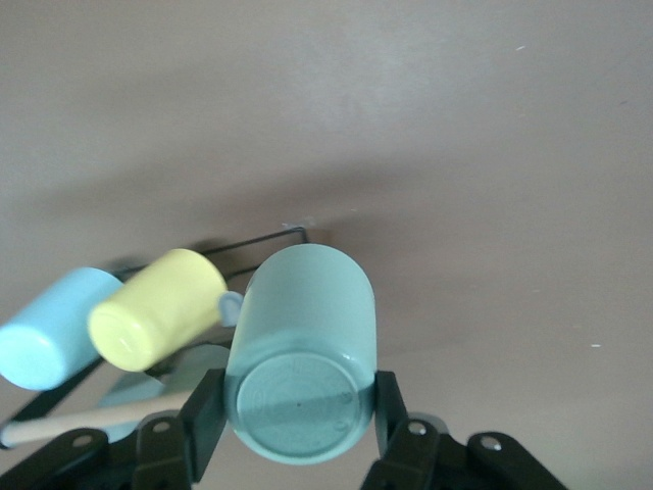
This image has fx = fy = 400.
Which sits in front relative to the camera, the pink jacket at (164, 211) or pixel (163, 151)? Not found.
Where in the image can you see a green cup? (301, 369)
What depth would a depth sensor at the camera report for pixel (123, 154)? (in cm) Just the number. 39.4
